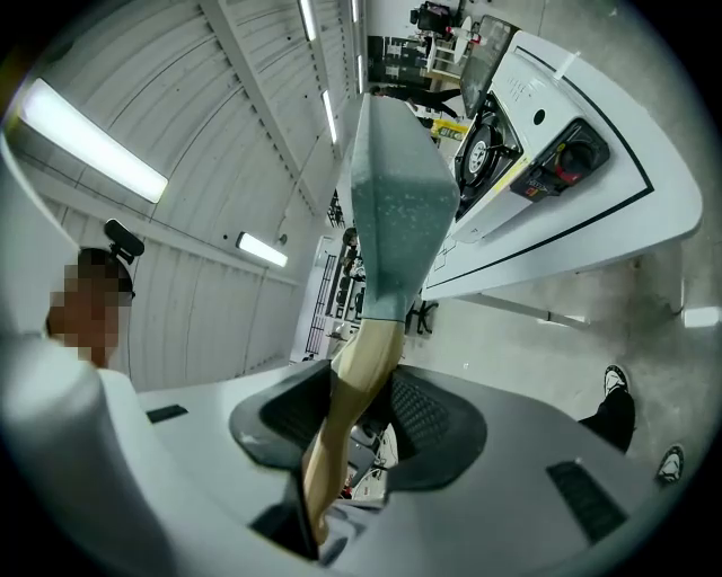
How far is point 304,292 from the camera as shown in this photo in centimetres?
447.0

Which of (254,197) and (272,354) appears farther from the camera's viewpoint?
(272,354)

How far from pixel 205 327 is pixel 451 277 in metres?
2.647

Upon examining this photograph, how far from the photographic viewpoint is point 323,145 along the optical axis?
3.449 metres

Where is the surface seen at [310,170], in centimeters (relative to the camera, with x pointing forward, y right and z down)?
(334.5, -113.2, -256.0)

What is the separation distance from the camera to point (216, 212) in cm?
155.9

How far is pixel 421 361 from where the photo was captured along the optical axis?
2.446 metres

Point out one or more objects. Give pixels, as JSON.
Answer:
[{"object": "pan", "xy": [395, 193]}, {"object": "handle", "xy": [351, 396]}, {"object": "stove", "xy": [502, 125]}]

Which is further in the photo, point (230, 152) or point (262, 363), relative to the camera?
point (262, 363)

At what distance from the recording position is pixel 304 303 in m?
4.577

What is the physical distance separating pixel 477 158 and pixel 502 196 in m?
0.133

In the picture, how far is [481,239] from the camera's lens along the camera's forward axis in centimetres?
36.2

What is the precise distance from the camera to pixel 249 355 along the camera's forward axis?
2788mm

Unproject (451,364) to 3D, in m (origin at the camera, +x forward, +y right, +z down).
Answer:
(1.614, 0.973, 0.862)

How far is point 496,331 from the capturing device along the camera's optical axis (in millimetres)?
1094

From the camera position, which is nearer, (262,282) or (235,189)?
(235,189)

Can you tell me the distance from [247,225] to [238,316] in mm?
1403

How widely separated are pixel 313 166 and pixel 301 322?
158.56 inches
